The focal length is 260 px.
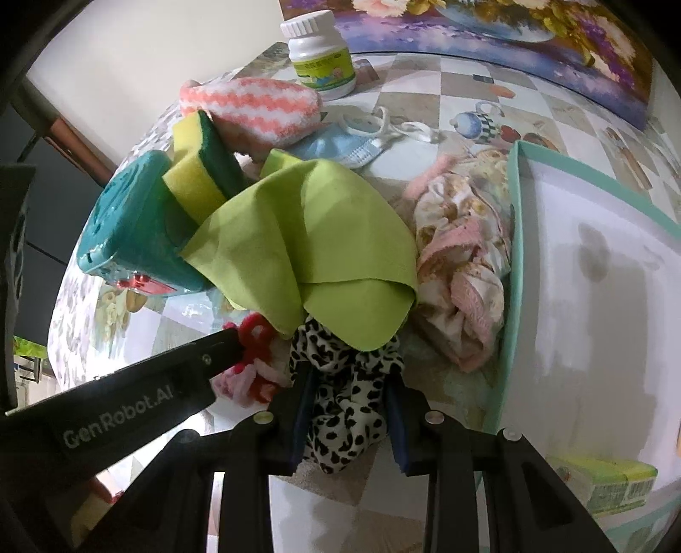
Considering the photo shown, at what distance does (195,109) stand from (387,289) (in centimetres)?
19.8

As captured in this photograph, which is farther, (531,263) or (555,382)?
(531,263)

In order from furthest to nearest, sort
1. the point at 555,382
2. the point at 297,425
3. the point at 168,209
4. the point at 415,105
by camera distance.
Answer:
the point at 415,105 > the point at 168,209 > the point at 555,382 > the point at 297,425

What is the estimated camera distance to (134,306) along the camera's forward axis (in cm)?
18.6

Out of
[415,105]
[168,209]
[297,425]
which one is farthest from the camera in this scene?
[415,105]

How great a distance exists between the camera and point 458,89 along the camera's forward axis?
0.186 meters

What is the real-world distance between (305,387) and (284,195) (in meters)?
0.084

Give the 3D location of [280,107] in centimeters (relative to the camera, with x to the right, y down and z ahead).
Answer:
(-4.3, -12.8, 13.7)

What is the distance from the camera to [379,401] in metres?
0.098

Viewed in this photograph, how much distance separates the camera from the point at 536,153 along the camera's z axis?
0.117m

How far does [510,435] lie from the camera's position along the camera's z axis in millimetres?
62

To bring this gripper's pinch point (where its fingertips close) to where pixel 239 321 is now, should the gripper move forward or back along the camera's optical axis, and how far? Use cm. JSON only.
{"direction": "forward", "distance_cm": 2.5}

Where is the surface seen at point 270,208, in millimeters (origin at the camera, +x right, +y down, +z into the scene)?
(-34, -41, 110)

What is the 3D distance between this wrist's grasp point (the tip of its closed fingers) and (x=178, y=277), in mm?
124

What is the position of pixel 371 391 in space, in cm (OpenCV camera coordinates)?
(1.1, 3.7, 10.0)

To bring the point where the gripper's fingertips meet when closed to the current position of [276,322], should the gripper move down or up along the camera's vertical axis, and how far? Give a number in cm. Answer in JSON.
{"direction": "up", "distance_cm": 2.6}

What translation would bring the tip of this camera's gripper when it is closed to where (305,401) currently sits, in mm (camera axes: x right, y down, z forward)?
(-15, 0, -41)

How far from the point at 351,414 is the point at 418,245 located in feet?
0.254

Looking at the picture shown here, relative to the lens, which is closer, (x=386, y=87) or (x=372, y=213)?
(x=372, y=213)

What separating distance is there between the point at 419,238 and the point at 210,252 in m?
0.103

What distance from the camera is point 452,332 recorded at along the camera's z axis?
0.106m

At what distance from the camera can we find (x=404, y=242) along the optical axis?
0.100 meters

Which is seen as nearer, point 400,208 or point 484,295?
point 484,295

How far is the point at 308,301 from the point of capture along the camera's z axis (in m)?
0.109

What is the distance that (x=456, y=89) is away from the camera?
0.186 m

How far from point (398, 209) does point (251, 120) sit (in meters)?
0.122

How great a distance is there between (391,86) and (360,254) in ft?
0.781
